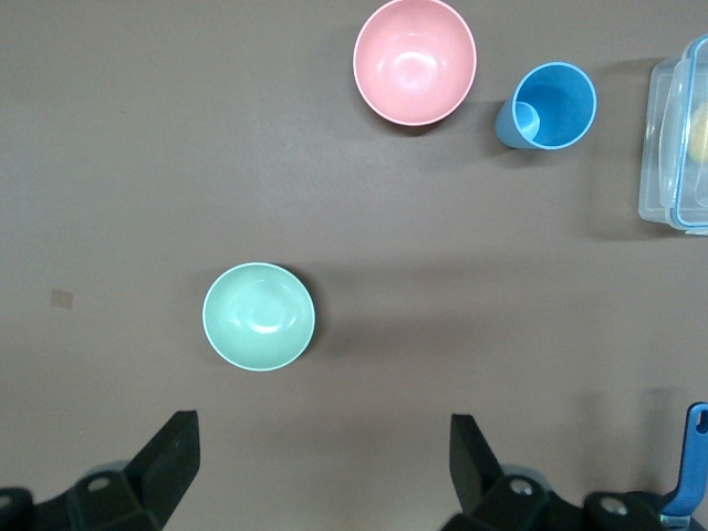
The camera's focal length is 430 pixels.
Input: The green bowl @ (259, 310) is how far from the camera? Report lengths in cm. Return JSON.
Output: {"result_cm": 56.0}
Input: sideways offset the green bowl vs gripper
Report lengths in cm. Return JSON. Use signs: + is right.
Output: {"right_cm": -11.3}
